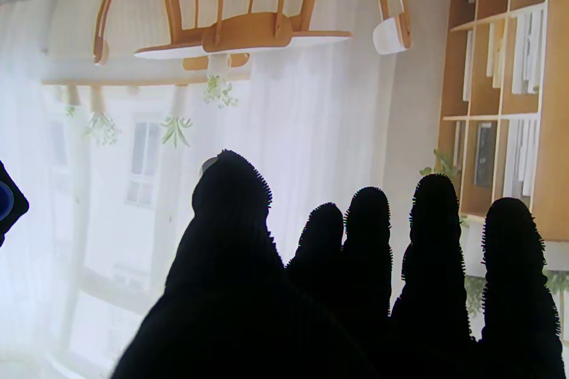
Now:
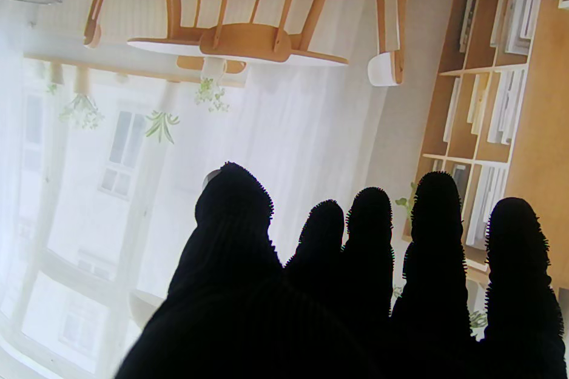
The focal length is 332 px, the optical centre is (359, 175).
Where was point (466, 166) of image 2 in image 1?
[492, 123]
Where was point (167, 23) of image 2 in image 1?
[169, 29]
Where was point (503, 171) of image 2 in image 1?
[534, 122]
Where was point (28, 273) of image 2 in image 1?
[70, 293]
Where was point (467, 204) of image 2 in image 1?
[499, 163]
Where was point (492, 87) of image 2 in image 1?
[509, 34]
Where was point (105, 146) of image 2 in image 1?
[126, 159]
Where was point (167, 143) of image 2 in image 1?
[182, 147]
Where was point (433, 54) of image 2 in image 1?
[441, 11]
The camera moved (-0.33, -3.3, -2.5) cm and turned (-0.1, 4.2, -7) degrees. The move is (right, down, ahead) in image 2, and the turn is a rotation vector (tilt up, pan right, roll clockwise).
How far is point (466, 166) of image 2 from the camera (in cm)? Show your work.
Match in image 1: (492, 123)
Lens distortion: small
With the camera's turn undone = (492, 123) rotated by (0.1, -4.2, 7) degrees = (470, 138)
Parallax in y = 138 - 166 = -28 px
Pixels from centre = 138 - 175 = -37 px
Depth = (focal length · move down - pixels from centre · move ahead) / parallax = (332 · (-3.3) - (-37) · (-2.5)) / (-28) = (-1095.6 - 92.5) / (-28) = -1188.1 / (-28) = 42.4 cm
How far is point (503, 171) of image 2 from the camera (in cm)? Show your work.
Match in image 1: (534, 122)
Lens distortion: small
With the camera's turn undone = (534, 122) rotated by (0.1, -4.2, 7) degrees = (509, 143)
Parallax in y = 143 - 171 = -28 px
Pixels from centre = 143 - 175 = -32 px
Depth = (focal length · move down - pixels from centre · move ahead) / parallax = (332 · (-3.3) - (-32) · (-2.5)) / (-28) = (-1095.6 - 80) / (-28) = -1175.6 / (-28) = 42.0 cm
